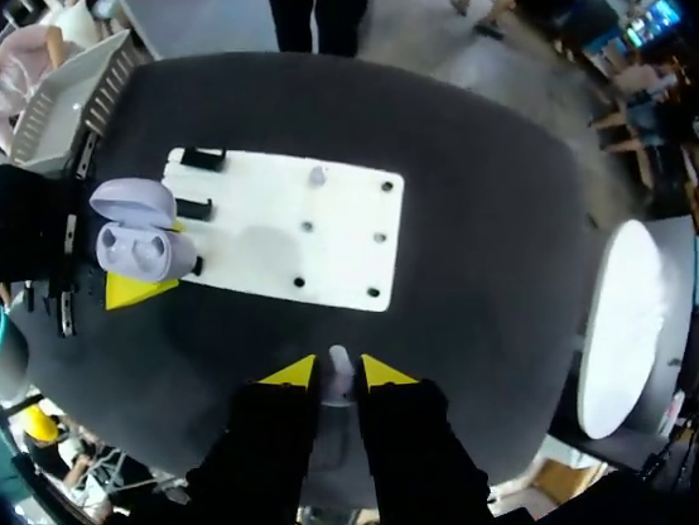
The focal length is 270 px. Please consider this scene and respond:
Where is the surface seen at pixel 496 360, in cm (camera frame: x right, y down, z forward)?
(20.1, 13.4, 30.9)

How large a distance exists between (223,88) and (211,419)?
1.464 ft

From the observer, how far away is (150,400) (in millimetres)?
258

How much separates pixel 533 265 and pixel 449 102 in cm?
26.4

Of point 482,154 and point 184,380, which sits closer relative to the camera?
point 184,380

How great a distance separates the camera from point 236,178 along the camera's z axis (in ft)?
0.91

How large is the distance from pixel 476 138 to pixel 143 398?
60.1 cm

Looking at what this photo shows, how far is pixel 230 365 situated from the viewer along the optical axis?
0.28 metres

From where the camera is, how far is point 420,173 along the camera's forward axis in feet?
1.01

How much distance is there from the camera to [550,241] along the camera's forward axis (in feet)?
1.06

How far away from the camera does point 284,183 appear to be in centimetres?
28.5

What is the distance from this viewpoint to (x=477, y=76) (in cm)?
112.2

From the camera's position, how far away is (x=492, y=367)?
0.31m

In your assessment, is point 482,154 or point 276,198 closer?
point 276,198

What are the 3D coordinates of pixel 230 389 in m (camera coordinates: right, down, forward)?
(-0.144, 0.154, 0.275)

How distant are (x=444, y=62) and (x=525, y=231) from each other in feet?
4.44

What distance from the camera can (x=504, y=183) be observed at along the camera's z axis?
12.58 inches

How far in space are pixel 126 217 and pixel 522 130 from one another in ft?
1.61

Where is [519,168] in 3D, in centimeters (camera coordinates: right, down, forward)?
(25.3, -14.1, 32.3)

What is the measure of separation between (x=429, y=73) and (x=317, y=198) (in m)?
1.29
